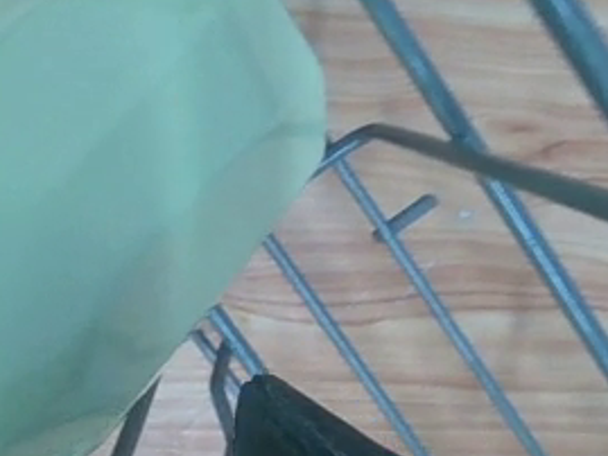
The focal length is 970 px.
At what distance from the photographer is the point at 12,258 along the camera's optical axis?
0.447ft

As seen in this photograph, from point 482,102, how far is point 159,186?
0.530ft

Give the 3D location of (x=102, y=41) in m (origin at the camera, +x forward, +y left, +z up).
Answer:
(0.161, 0.034, 0.031)

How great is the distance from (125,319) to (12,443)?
0.091 feet

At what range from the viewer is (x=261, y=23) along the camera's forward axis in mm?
189

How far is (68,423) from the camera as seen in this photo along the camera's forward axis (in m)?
0.147

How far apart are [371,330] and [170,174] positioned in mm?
156

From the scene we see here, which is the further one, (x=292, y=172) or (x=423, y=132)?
(x=423, y=132)

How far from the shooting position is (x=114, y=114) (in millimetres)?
156

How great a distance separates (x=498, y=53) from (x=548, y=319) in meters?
0.081

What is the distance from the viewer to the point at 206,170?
16.9 centimetres

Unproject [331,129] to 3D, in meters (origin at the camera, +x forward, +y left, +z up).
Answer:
(0.292, -0.006, 0.028)

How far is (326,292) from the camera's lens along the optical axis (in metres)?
0.301

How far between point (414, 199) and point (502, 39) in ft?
0.165

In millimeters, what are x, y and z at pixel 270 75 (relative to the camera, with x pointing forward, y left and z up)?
(188, 7, 29)

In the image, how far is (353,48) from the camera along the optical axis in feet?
0.948

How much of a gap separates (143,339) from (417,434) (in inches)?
6.87

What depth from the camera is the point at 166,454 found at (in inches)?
11.76

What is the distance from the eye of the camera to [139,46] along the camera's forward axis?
6.50 inches
